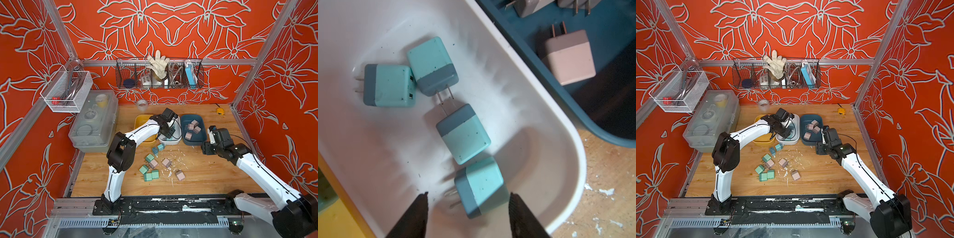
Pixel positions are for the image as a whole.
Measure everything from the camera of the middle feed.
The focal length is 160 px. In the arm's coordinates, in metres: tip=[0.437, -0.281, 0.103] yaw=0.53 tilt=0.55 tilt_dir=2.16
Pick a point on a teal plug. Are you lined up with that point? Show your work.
Teal plug: at (482, 185)
Going straight down, the gripper lands at: (468, 172)
Error right in the image ~ 0.012 m
Error up in the image ~ -0.011 m
Image right, in the arm's axes = (cos(yaw), sin(yaw)) = (cos(0.53), sin(0.53)) = (0.863, 0.506)
Image up, in the arm's axes = (-sin(yaw), cos(yaw)) = (-0.506, 0.863)
Move = error right * image right + error up * image up = 0.012 * (0.863, 0.506) + (-0.011) * (-0.506, 0.863) = (0.016, -0.003) m
Target = tip + move = (0.437, -0.281) + (0.016, -0.003) = (0.453, -0.284) m
Length of the move = sqrt(0.016**2 + (-0.003)**2) = 0.016 m
Lined up (within 0.02 m)? 0.016 < 0.02, so yes
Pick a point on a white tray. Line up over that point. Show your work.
White tray: at (338, 16)
Going straight down, the gripper lands at: (468, 172)
Error right in the image ~ -0.118 m
Error up in the image ~ 0.137 m
Image right, in the arm's axes = (cos(yaw), sin(yaw)) = (cos(0.53), sin(0.53)) = (0.863, 0.506)
Image up, in the arm's axes = (-sin(yaw), cos(yaw)) = (-0.506, 0.863)
Move = error right * image right + error up * image up = -0.118 * (0.863, 0.506) + 0.137 * (-0.506, 0.863) = (-0.171, 0.059) m
Target = tip + move = (0.437, -0.281) + (-0.171, 0.059) = (0.266, -0.222) m
Length of the move = sqrt((-0.171)**2 + 0.059**2) = 0.181 m
Lined up before the move (within 0.02 m)? 0.181 >= 0.02, so no
